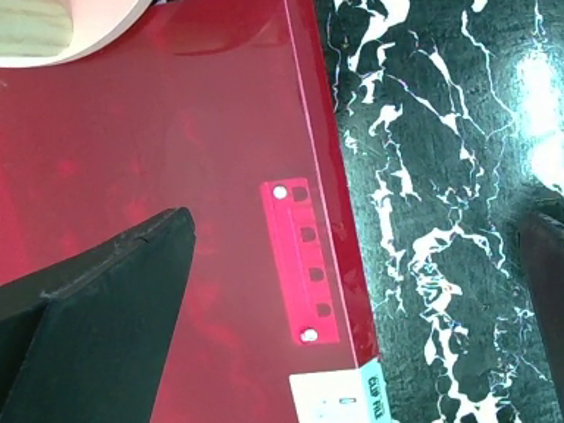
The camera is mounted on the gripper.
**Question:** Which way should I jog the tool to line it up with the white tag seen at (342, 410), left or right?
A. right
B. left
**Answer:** B. left

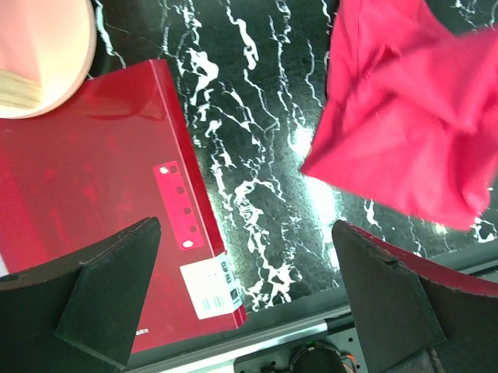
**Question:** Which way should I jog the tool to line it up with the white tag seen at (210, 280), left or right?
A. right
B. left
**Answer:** B. left

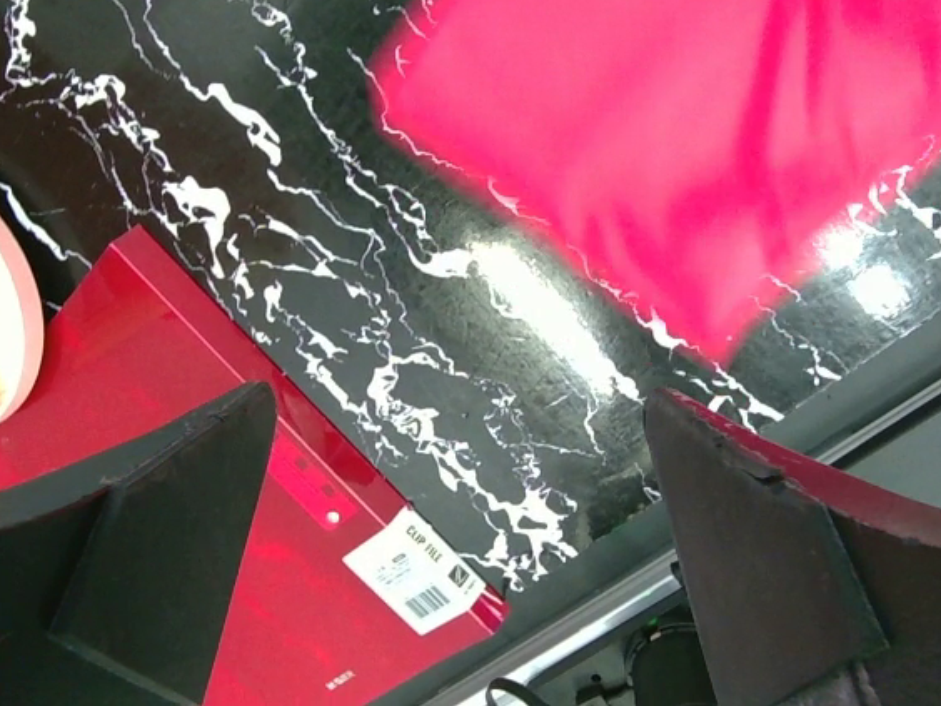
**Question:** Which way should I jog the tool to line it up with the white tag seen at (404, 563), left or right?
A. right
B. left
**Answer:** B. left

